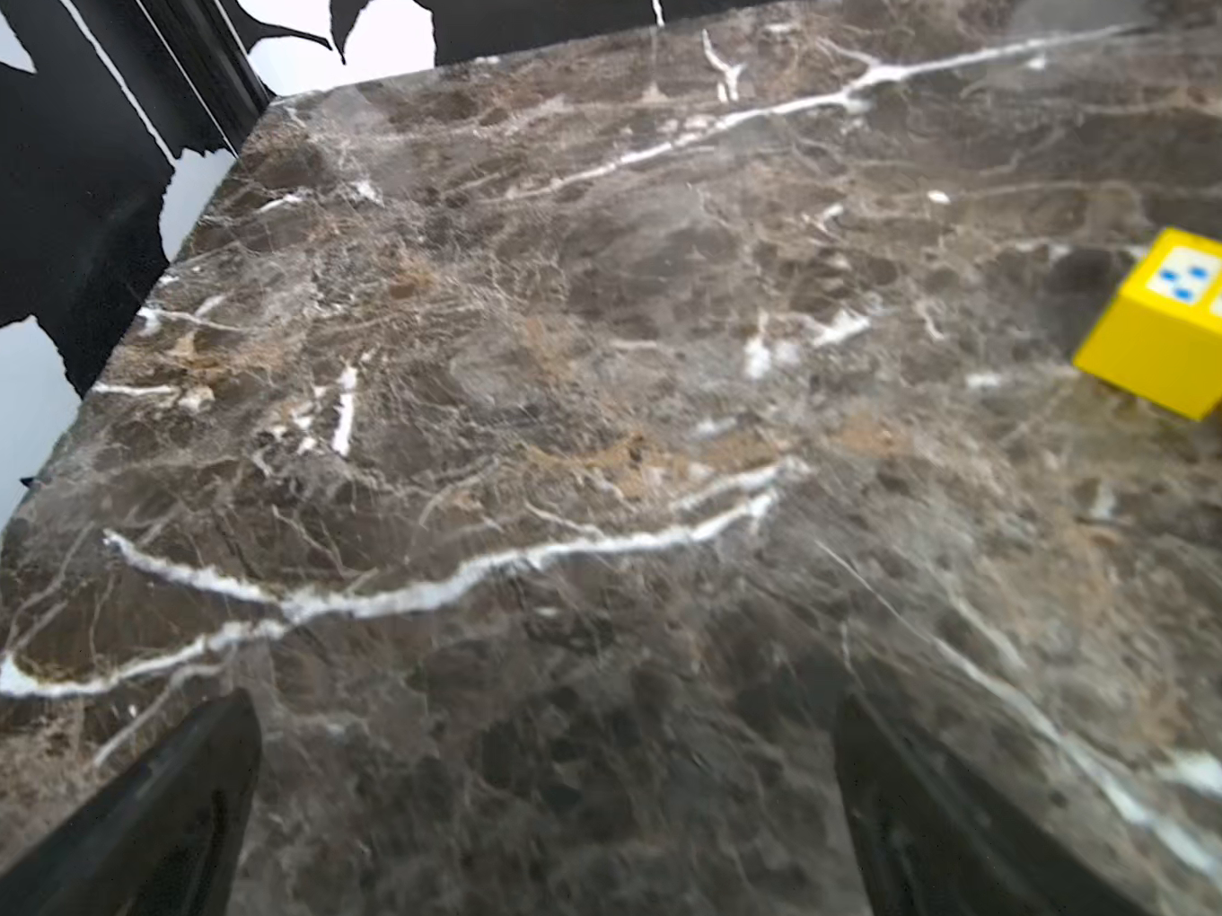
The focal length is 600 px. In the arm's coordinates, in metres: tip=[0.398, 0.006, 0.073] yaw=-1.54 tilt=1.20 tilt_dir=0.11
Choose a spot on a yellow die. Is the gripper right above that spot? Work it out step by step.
Yellow die: pixel (1186, 322)
Going straight down, the gripper lands at: (593, 792)
Gap right in the picture ≈ 0.155 m
Gap up in the picture ≈ 0.081 m
Picture right, in the arm's axes = (cos(yaw), sin(yaw)) = (cos(-1.54), sin(-1.54)) = (0.031, -1.000)
Picture up, in the arm's axes = (-sin(yaw), cos(yaw)) = (1.000, 0.031)
Move = gap right · picture right + gap up · picture up = 0.155 · (0.031, -1.000) + 0.081 · (1.000, 0.031) = (0.086, -0.152) m
New position = tip + move = (0.398, 0.006) + (0.086, -0.152) = (0.484, -0.146) m
Distance to move = √(0.086² + (-0.152)²) = 0.175 m
Lined up (within 0.02 m)? 0.175 ≥ 0.02, so no
